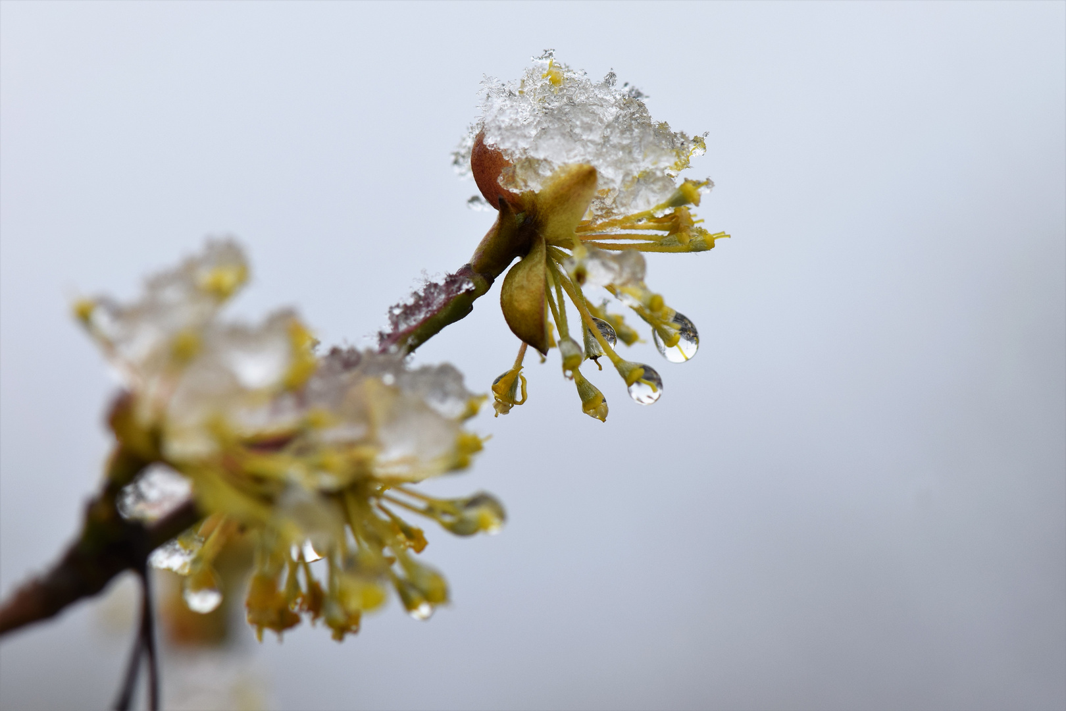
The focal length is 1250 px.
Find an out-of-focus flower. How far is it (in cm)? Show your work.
Pixel: (283, 447)
Endpoints: (82, 301), (447, 588)
Span in pixels = sqrt((447 - 82)^2 + (588 - 301)^2) = 464 px
Real span: about 2.6 cm
Distance from the camera = focal length * real span / span in pixels = 1250 * 2.6 / 464 = 7.0 cm
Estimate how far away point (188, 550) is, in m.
0.084
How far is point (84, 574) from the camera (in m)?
0.068
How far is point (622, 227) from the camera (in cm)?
9.8
